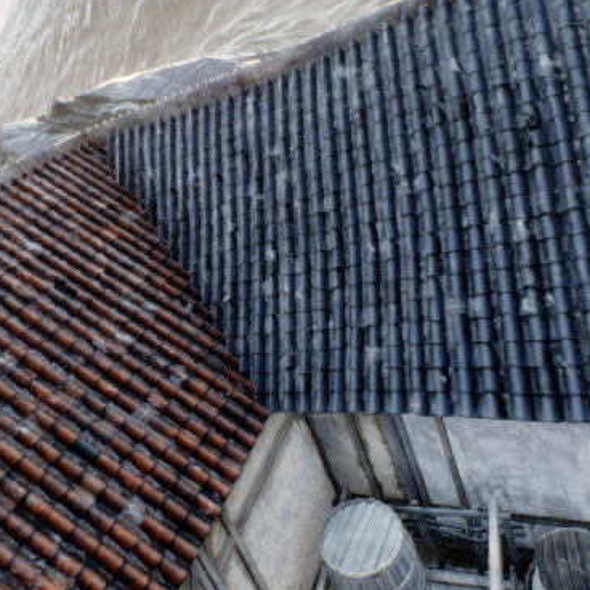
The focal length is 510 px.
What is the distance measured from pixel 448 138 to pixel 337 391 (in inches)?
101

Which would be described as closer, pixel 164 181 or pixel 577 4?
pixel 577 4

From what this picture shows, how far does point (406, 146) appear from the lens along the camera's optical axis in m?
4.97

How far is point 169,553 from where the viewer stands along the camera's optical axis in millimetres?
4080

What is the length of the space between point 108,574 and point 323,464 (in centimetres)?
331

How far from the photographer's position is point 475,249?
4570 millimetres

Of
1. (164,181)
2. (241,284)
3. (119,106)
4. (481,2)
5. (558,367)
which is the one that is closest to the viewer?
(558,367)

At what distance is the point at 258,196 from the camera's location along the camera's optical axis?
5.73m

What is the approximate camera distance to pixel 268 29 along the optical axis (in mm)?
53254

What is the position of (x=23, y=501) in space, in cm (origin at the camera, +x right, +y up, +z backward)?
(-206, -154, -383)

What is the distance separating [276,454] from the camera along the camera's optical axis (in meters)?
5.63

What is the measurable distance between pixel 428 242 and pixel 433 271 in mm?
270

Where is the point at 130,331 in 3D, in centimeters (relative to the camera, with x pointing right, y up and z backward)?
(-174, -36, -528)

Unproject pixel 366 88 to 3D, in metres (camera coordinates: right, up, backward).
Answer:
(0.72, 2.15, -5.23)

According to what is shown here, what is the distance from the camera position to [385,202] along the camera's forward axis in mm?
4990

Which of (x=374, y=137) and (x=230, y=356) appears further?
(x=230, y=356)

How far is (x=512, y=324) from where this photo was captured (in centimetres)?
436

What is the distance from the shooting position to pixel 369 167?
5132mm

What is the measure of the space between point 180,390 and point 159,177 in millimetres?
2945

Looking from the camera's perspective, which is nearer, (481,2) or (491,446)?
(481,2)

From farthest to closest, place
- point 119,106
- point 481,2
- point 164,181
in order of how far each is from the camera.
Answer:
point 119,106, point 164,181, point 481,2

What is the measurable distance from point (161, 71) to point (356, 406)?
844 inches

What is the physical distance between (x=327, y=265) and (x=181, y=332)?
1746 millimetres
